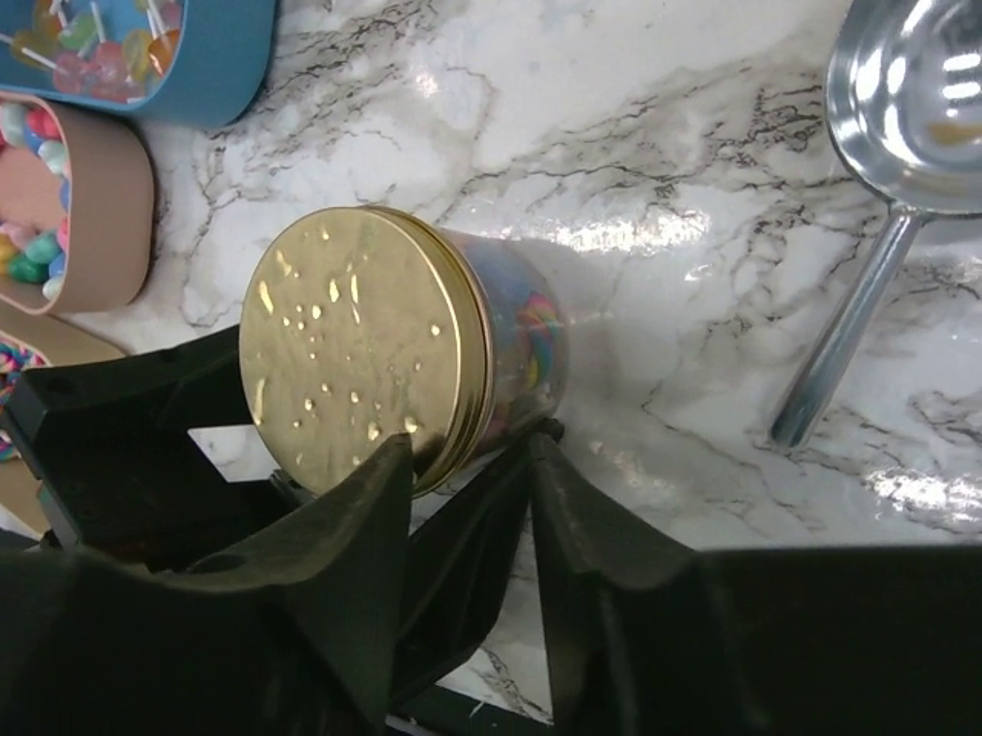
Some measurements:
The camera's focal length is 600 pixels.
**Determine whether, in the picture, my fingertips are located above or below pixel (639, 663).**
Above.

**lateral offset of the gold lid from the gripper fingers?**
Left 1.1 inches.

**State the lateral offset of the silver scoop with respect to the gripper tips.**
Right 3.8 inches.

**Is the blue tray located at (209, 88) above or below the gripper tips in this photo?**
Above.

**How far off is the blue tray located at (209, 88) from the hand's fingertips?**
About 7.5 inches.

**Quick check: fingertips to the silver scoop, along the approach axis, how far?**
About 2.1 inches.

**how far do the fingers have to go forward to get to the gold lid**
About 1.0 inches.

